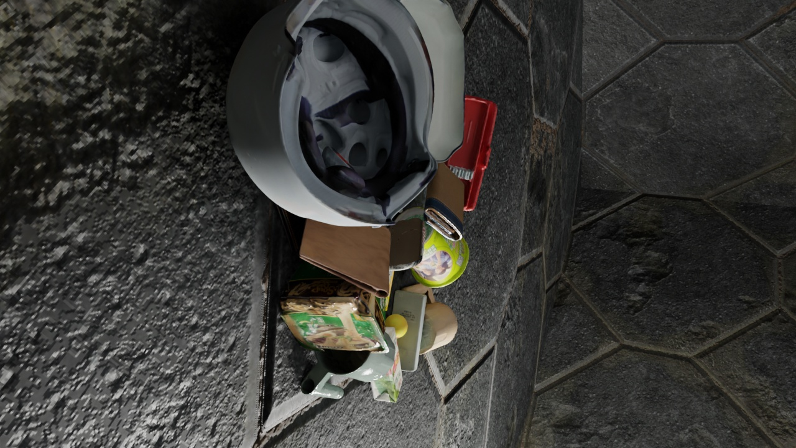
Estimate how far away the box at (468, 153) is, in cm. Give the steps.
Endpoints: (493, 102), (463, 210)
True span ≈ 19.5 cm
Apparent span = √((493 − 463)² + (210 − 102)²) = 112 px
Focal length ≈ 570 px
Depth = focal length × true span ÷ apparent span = 570 × 19.5 ÷ 112 = 99.2 cm
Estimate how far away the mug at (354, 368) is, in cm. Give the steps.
Endpoints: (302, 381), (396, 351)
True span ≈ 13.6 cm
Apparent span = √((396 − 302)² + (381 − 351)²) = 99 px
Depth = focal length × true span ÷ apparent span = 570 × 13.6 ÷ 99 = 78.3 cm
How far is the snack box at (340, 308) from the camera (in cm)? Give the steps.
Endpoints: (280, 299), (387, 348)
True span ≈ 14.7 cm
Apparent span = √((387 − 280)² + (348 − 299)²) = 118 px
Depth = focal length × true span ÷ apparent span = 570 × 14.7 ÷ 118 = 71.0 cm
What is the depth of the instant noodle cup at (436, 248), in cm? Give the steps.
Endpoints: (421, 210), (422, 284)
True span ≈ 12.5 cm
Apparent span = √((422 − 421)² + (284 − 210)²) = 74 px
Depth = focal length × true span ÷ apparent span = 570 × 12.5 ÷ 74 = 96.3 cm
